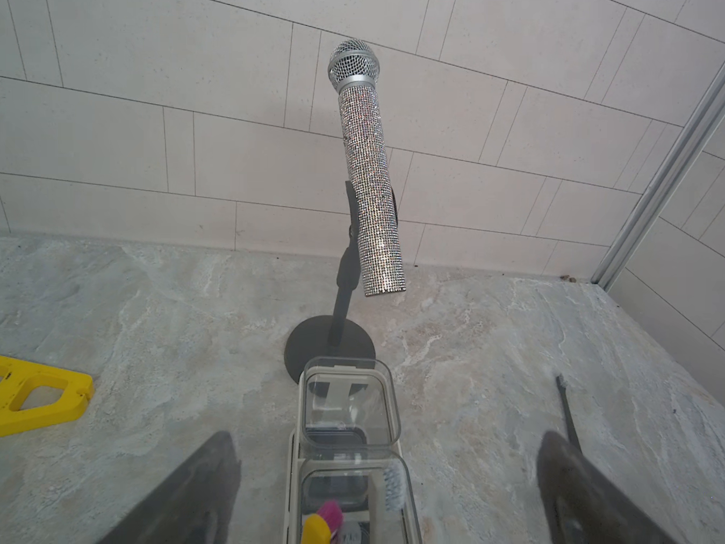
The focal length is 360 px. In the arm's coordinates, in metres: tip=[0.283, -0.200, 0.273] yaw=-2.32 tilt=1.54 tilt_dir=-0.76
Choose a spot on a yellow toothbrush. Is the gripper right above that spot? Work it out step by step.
Yellow toothbrush: at (323, 522)
Where the gripper would land: below the image
Offset right in the image ~ -0.006 m
Offset up in the image ~ 0.018 m
Image right, in the arm's axes = (cos(yaw), sin(yaw)) = (cos(-2.32), sin(-2.32)) = (-0.681, -0.732)
Image up, in the arm's axes = (-sin(yaw), cos(yaw)) = (0.732, -0.681)
Move = offset right * image right + offset up * image up = -0.006 * (-0.681, -0.732) + 0.018 * (0.732, -0.681) = (0.017, -0.008) m
New position = tip + move = (0.283, -0.200) + (0.017, -0.008) = (0.300, -0.208) m
Length of the move = sqrt(0.017**2 + (-0.008)**2) = 0.019 m
Lined up (within 0.02 m)? 0.019 < 0.02, so yes
